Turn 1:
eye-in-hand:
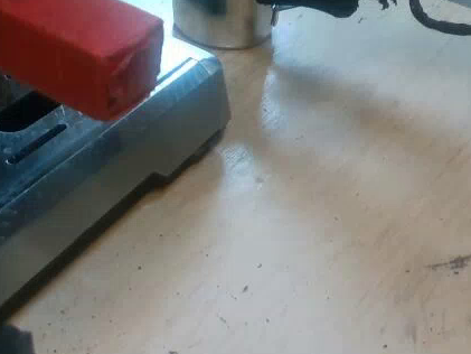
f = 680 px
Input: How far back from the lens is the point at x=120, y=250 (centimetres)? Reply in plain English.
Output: The estimated depth of the point at x=120, y=250 from the camera is 34.8 cm.
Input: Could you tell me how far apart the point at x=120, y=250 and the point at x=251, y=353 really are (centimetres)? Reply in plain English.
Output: The point at x=120, y=250 and the point at x=251, y=353 are 8.8 cm apart.
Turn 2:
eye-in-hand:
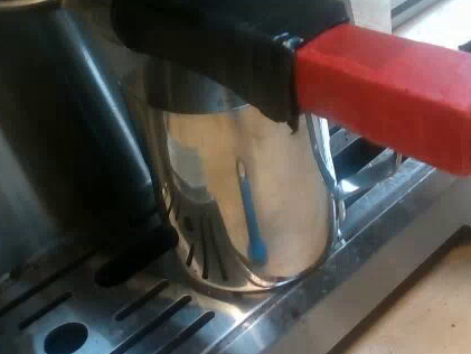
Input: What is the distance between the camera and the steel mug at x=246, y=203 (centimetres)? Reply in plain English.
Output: The range from the camera to the steel mug at x=246, y=203 is 26.6 cm.
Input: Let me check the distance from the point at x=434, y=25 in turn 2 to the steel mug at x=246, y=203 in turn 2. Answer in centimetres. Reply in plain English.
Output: A string stretched from the point at x=434, y=25 in turn 2 to the steel mug at x=246, y=203 in turn 2 would measure 38.5 cm.
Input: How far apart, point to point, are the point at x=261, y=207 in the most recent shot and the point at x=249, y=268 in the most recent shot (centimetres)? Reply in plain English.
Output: distance from the point at x=261, y=207 in the most recent shot to the point at x=249, y=268 in the most recent shot is roughly 3.1 cm
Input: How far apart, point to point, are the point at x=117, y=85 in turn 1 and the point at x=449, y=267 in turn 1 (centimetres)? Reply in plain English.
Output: Going straight from the point at x=117, y=85 in turn 1 to the point at x=449, y=267 in turn 1 covers 28.2 cm.
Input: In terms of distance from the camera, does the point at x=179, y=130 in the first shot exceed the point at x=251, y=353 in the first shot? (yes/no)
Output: Yes
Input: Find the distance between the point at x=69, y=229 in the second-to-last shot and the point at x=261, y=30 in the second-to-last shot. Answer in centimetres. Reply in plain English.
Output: The straight-line distance between the point at x=69, y=229 in the second-to-last shot and the point at x=261, y=30 in the second-to-last shot is 25.9 cm.
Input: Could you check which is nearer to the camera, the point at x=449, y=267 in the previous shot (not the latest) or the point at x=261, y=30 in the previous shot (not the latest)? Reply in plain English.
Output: When the point at x=449, y=267 in the previous shot (not the latest) and the point at x=261, y=30 in the previous shot (not the latest) are compared by distance to the camera, the closer is the point at x=449, y=267 in the previous shot (not the latest).
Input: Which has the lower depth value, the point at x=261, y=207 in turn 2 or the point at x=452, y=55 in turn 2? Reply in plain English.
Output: Between the point at x=261, y=207 in turn 2 and the point at x=452, y=55 in turn 2, the lens is nearest to the point at x=452, y=55 in turn 2.
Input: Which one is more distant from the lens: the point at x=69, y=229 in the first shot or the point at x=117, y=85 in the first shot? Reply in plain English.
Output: Ranking the point at x=69, y=229 in the first shot and the point at x=117, y=85 in the first shot by depth, the farther comes out as the point at x=69, y=229 in the first shot.
